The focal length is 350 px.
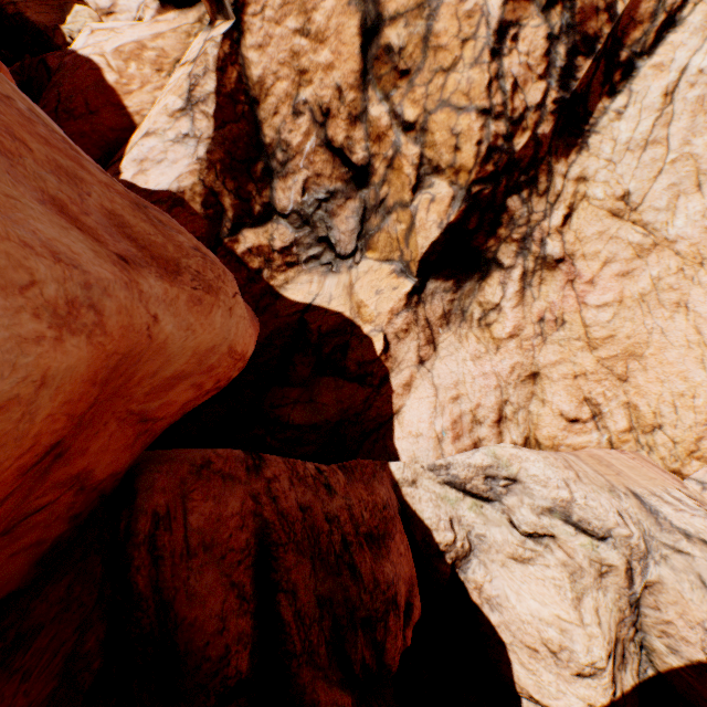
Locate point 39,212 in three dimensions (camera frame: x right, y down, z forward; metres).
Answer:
(-2.92, -1.31, 3.29)

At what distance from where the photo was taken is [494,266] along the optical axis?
1410cm

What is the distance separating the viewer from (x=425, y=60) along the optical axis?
453 inches

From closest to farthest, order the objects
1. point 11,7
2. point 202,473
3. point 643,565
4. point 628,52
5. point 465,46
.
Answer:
point 202,473
point 643,565
point 465,46
point 628,52
point 11,7

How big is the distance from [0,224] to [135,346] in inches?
73.0

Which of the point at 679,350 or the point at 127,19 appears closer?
the point at 679,350

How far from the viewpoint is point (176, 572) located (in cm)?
605

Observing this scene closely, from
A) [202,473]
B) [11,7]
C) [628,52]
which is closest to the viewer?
[202,473]

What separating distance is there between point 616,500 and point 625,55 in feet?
48.1

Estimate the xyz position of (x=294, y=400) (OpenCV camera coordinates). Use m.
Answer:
(-2.08, 1.65, 12.42)

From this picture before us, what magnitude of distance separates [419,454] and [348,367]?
12.7 ft

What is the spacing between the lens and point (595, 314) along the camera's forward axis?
519 inches

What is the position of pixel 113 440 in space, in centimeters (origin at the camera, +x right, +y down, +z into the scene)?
(-371, 134, 545)

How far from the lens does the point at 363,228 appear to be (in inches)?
595

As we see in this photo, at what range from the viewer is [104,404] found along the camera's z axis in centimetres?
457

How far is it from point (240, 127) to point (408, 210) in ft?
25.6

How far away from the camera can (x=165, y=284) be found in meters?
5.14

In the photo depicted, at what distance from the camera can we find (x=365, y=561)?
7422 mm

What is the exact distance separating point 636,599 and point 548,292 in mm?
9644

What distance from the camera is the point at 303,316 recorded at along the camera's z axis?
14.3 m

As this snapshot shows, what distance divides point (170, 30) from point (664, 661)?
29.4 m

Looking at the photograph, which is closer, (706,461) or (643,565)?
(643,565)

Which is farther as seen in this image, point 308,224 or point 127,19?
point 127,19
